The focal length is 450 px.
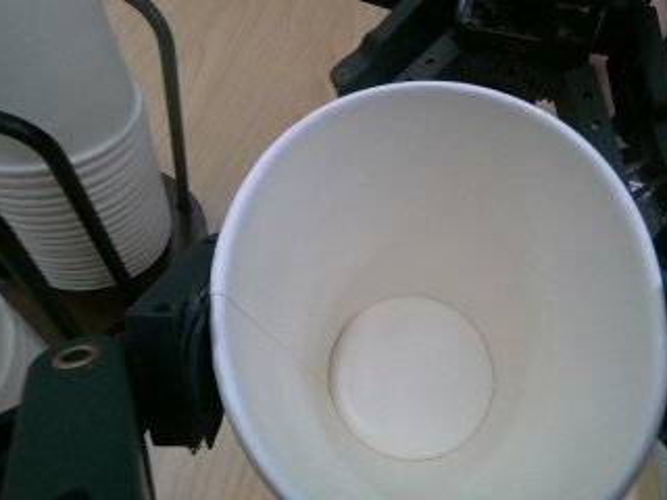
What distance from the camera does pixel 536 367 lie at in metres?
0.090

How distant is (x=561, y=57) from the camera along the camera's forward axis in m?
0.146

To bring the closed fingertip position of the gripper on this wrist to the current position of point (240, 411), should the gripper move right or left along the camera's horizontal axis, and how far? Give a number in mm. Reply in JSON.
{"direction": "left", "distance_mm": 31}

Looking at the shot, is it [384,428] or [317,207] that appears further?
[384,428]

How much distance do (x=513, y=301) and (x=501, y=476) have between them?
36 mm

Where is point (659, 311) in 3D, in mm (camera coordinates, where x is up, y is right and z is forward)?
(-10, 52, 68)

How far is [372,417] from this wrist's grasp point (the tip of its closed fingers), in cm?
3.7

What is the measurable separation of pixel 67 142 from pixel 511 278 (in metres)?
0.157

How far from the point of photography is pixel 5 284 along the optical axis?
231mm

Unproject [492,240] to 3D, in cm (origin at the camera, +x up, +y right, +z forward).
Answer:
(0.2, 3.5, 9.7)

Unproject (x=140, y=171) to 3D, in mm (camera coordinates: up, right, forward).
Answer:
(34, -84, 205)

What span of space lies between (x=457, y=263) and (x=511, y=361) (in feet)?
0.086

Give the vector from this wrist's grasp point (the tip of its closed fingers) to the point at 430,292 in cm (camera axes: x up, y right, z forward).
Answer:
(-0.4, 0.9, 1.0)

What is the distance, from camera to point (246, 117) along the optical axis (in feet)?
1.117

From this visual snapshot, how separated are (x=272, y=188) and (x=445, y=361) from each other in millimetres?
68

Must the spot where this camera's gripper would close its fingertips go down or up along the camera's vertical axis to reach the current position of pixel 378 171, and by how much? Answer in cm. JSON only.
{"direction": "up", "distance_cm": 2.3}

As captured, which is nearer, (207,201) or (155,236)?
(155,236)

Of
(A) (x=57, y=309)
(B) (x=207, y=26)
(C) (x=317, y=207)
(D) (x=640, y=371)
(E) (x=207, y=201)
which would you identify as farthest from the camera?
(B) (x=207, y=26)

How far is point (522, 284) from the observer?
95 millimetres

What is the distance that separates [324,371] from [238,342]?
0.164ft

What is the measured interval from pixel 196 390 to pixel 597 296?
7.0cm

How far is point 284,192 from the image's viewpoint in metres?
0.083

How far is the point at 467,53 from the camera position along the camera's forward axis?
0.507 feet

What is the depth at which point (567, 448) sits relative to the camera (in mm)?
71

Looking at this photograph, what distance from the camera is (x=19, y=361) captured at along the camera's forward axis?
0.154m

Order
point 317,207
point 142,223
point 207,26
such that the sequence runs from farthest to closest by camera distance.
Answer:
point 207,26, point 142,223, point 317,207

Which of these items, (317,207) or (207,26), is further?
(207,26)
